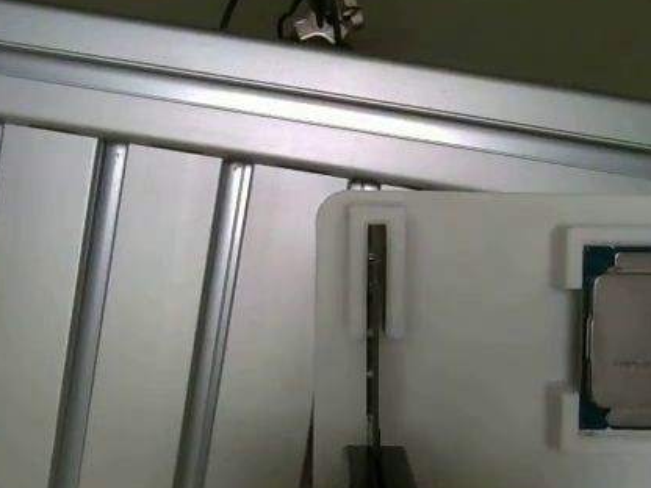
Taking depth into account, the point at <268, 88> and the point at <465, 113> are 6.2 cm apart.
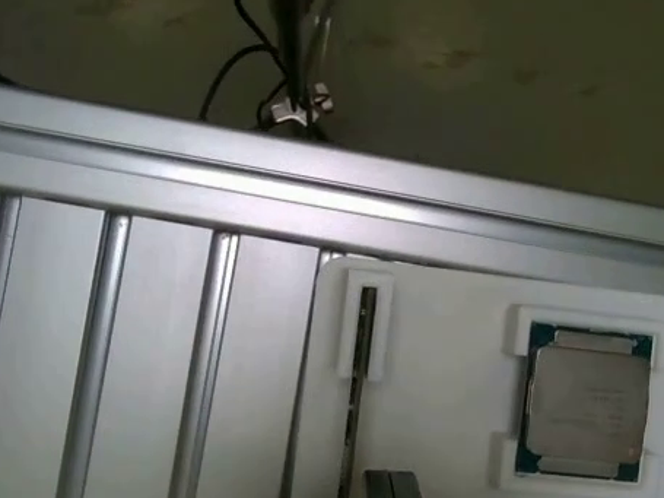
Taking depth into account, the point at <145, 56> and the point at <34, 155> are 94.8 cm apart.
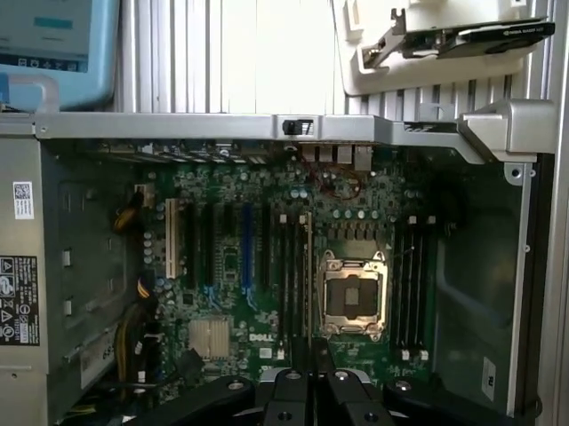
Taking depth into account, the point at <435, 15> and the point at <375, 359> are 38.7 cm apart.
